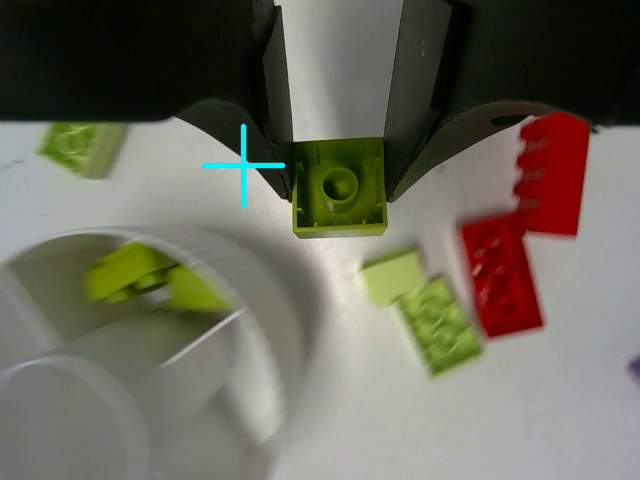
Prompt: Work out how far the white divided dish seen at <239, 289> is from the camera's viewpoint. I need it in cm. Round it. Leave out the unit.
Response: 16

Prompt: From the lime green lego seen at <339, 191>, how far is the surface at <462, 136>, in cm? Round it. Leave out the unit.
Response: 6

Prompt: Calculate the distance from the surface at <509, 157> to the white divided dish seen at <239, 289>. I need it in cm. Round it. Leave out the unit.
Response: 17

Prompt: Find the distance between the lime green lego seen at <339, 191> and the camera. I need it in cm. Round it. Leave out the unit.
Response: 14

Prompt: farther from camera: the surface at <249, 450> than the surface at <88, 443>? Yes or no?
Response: yes

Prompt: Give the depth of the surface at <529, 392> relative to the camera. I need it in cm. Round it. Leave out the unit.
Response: 23

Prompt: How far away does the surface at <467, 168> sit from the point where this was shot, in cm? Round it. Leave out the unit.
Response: 23

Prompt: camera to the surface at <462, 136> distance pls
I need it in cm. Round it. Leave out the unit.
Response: 9

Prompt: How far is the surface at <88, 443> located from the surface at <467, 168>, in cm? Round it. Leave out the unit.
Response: 23

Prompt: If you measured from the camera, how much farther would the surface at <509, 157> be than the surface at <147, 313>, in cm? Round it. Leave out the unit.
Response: 3

